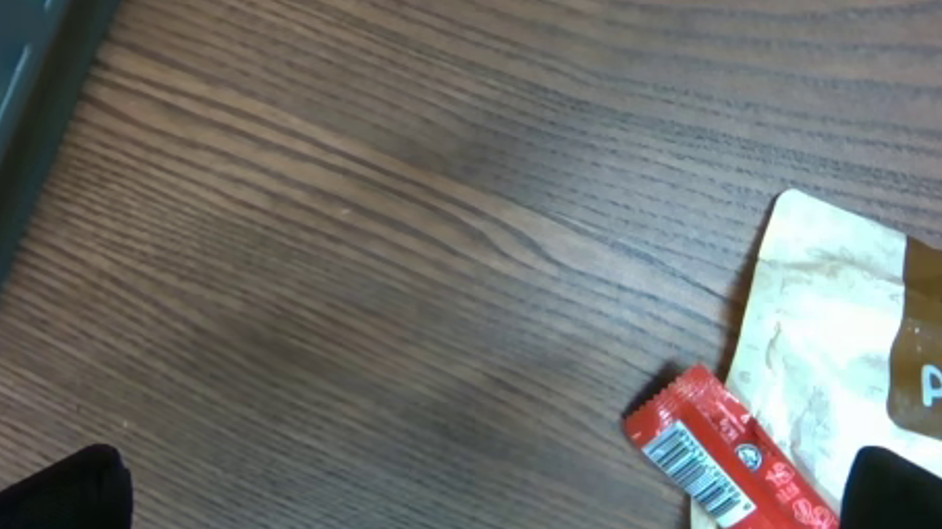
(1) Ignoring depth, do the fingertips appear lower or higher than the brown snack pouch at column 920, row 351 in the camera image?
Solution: Lower
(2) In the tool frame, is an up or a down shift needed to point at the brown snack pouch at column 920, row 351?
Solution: down
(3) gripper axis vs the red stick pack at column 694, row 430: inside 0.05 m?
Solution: No
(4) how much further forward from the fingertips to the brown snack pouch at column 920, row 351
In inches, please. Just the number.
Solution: 3.8
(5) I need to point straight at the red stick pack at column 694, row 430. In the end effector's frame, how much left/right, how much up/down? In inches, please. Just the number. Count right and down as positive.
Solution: (2.6, 2.7)
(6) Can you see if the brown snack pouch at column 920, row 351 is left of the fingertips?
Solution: No
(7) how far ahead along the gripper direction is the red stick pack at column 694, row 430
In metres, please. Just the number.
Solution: 0.090
